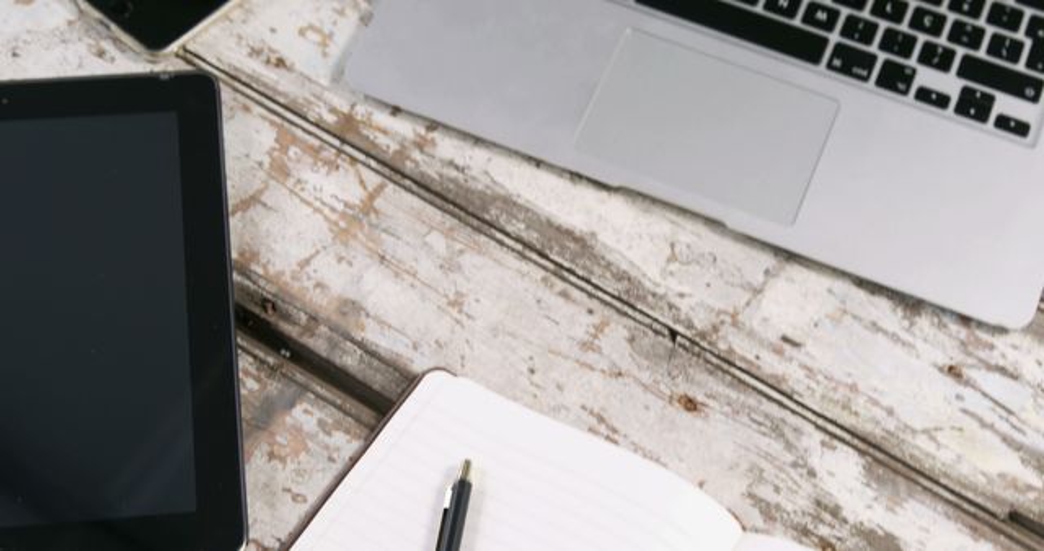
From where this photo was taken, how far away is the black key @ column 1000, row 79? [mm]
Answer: I'd estimate 778 millimetres.
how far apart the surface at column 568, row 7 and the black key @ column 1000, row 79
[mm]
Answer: Around 208 millimetres, point to point.
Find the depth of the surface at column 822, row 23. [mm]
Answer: About 794 millimetres.
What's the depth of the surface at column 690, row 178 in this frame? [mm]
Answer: 782 millimetres from the camera.
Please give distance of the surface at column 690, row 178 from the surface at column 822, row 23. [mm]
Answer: Just about 99 millimetres.
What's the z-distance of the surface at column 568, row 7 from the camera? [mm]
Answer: Depth: 812 millimetres.
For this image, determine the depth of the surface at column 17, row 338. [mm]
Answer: Roughly 726 millimetres.
